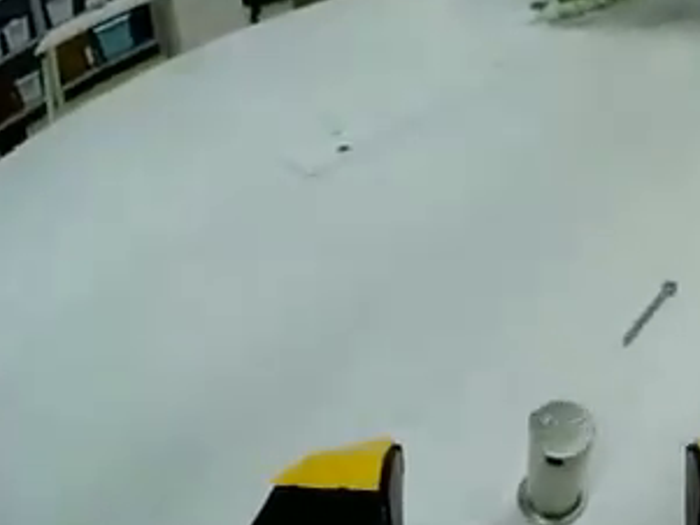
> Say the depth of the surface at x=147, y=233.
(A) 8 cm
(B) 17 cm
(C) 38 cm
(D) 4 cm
C
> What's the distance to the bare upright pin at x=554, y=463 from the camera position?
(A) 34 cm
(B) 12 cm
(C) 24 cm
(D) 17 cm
B
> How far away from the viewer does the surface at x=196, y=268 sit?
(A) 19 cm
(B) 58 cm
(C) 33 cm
C
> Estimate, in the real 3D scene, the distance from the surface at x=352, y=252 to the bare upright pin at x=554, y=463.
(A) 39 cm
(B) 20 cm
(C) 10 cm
B
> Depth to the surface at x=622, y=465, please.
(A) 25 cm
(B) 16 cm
B
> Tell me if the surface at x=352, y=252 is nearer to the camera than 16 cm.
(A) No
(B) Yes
A
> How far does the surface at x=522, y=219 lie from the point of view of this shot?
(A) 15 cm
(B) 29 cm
B
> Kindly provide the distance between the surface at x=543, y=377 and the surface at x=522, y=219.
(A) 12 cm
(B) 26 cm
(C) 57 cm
A
